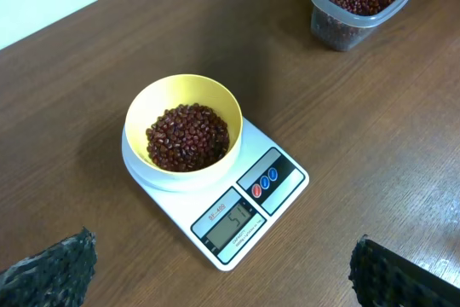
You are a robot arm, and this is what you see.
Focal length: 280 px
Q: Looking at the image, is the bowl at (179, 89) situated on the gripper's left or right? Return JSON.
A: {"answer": "left"}
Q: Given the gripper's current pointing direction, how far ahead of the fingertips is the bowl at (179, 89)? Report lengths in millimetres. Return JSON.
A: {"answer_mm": 250}
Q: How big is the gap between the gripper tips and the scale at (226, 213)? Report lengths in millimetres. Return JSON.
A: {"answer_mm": 216}
